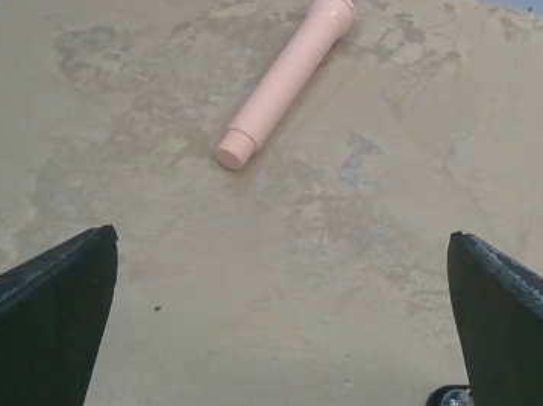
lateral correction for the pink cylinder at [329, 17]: right
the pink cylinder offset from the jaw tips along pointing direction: 37.6 cm
